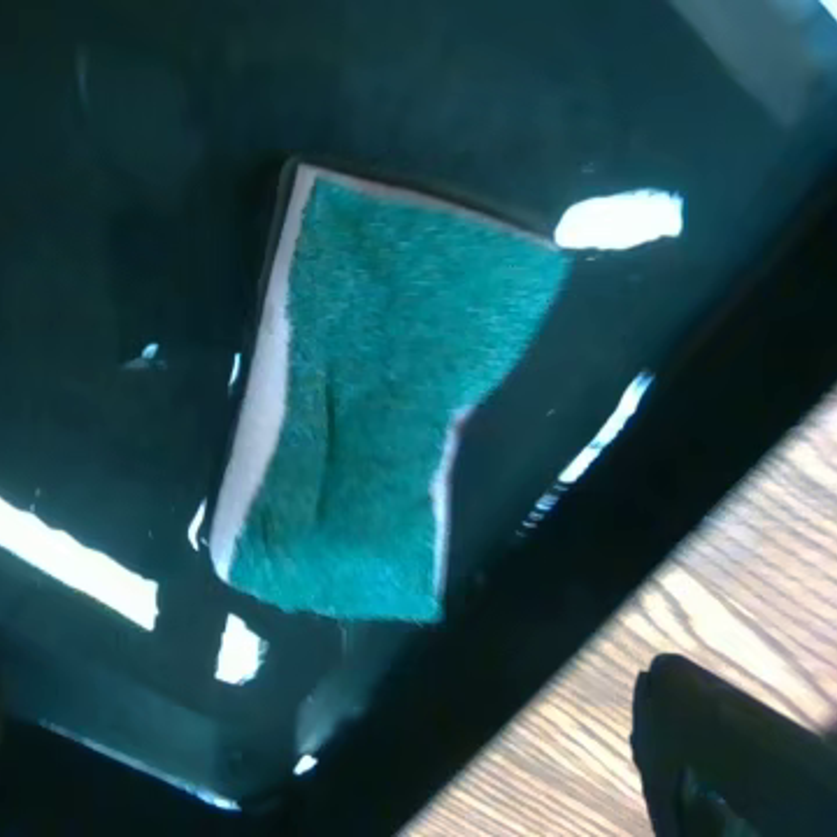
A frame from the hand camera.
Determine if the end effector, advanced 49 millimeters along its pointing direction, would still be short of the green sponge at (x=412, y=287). yes
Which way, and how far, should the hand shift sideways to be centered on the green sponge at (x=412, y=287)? 1.8 centimeters to the right
